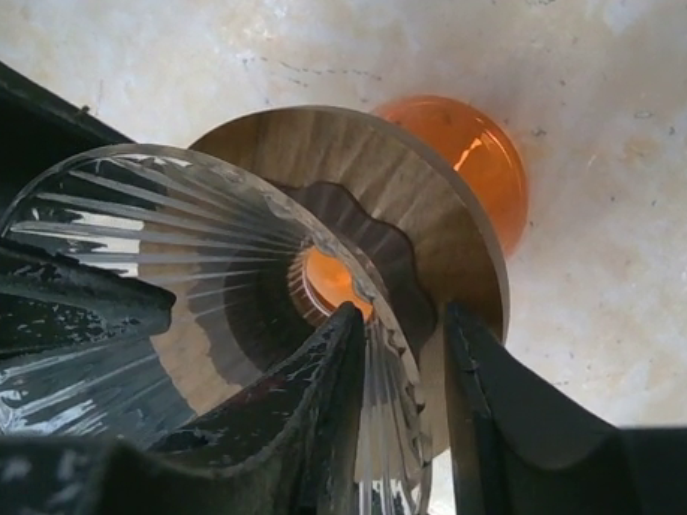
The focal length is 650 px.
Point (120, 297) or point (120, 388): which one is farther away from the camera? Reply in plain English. Point (120, 388) is deeper.
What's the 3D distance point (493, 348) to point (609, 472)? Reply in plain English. About 7.1cm.
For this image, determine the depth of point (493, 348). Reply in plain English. Point (493, 348) sits about 10.9cm away.
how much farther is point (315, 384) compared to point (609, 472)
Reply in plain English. Looks like 5.7cm.
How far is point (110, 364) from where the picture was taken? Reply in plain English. Approximately 16.3cm.
